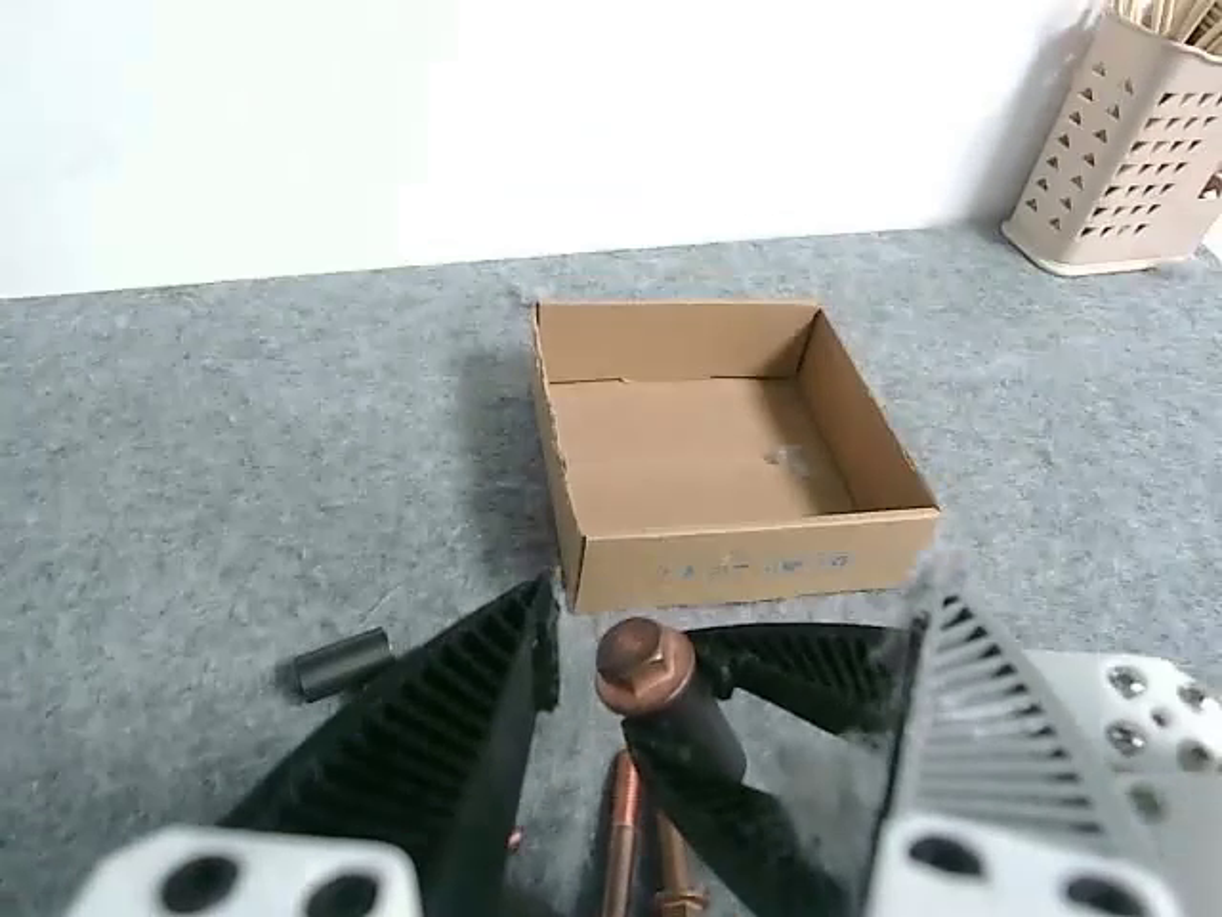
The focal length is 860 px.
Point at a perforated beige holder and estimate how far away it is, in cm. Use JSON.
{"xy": [1121, 195], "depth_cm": 56.4}
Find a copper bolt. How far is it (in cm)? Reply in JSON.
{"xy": [631, 812], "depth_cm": 29.9}
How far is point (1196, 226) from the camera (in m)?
0.605
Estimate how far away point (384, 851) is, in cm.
7.4
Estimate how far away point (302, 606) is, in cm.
34.6
